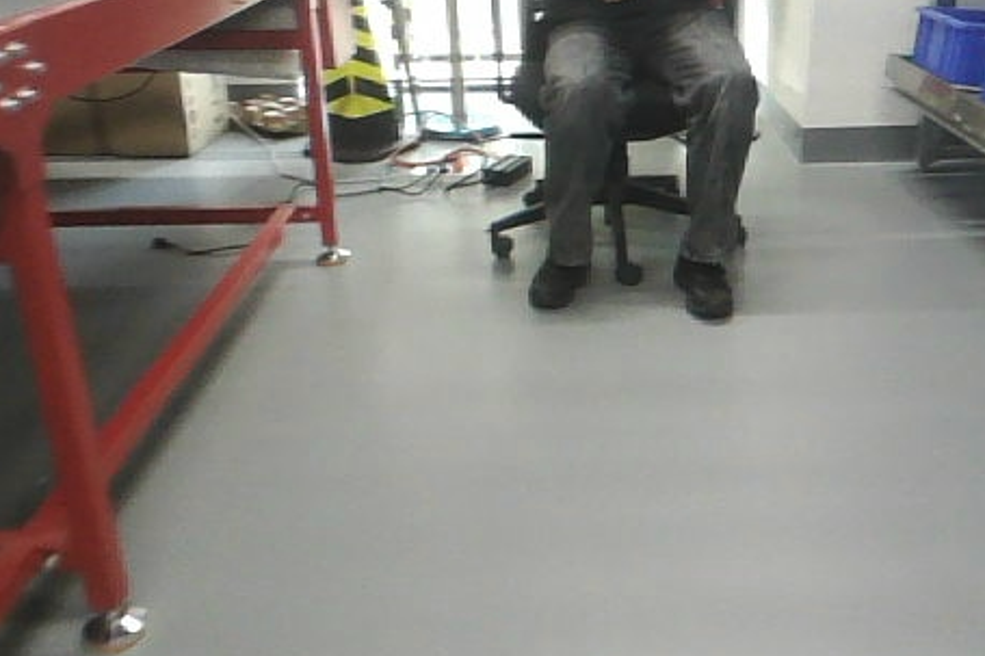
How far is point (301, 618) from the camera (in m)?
1.454
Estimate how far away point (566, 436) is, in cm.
192.4
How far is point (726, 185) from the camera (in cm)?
229.3
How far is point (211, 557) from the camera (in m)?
1.565
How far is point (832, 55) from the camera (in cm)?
326.0
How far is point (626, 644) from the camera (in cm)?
139.3
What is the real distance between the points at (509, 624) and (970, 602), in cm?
63.0
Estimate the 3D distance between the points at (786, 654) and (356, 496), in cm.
73.8
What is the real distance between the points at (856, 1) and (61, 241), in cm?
257.1
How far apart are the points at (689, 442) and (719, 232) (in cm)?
62.1
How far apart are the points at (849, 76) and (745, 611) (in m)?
2.214
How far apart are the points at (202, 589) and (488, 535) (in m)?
0.414
